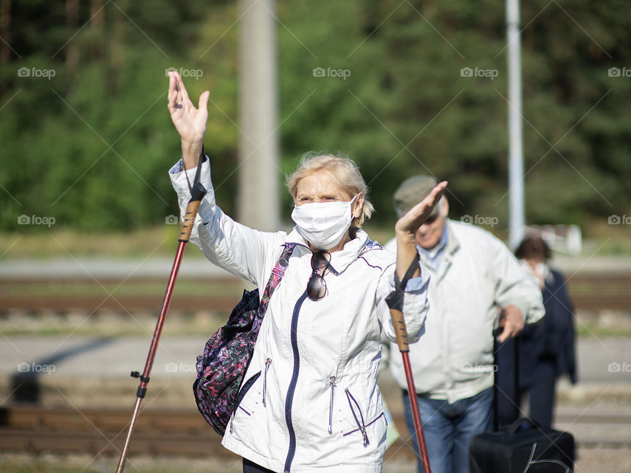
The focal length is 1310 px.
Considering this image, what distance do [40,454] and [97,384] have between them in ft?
12.6

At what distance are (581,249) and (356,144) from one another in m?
11.2

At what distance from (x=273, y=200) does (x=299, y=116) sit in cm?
3689

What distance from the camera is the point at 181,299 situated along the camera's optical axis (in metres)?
24.0

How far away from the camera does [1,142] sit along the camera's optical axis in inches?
1979

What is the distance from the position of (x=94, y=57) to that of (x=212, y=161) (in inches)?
315

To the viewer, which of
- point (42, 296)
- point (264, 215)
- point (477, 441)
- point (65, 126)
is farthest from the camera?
point (65, 126)

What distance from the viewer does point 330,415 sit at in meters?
4.33

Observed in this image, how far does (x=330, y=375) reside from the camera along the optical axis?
4.34 meters

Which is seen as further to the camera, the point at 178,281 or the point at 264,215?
the point at 178,281

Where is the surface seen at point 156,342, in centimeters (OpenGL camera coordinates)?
(-53, -35, -437)

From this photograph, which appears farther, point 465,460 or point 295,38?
point 295,38

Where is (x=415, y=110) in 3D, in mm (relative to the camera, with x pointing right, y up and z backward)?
(4328, 5442, -56369)

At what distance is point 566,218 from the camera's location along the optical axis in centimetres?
5630

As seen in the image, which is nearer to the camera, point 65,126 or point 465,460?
point 465,460

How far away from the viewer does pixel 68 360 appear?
17.0 meters

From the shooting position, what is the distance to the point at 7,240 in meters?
46.0

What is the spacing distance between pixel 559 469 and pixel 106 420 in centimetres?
666

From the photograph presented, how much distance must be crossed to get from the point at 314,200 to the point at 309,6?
50.8m

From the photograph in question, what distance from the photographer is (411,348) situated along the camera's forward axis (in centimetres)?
709

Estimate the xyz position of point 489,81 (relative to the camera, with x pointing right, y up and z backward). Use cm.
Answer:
(725, 645, -5443)

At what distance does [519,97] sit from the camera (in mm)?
19480

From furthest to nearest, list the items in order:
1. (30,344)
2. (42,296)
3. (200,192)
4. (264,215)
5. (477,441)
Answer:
(42,296)
(30,344)
(264,215)
(477,441)
(200,192)
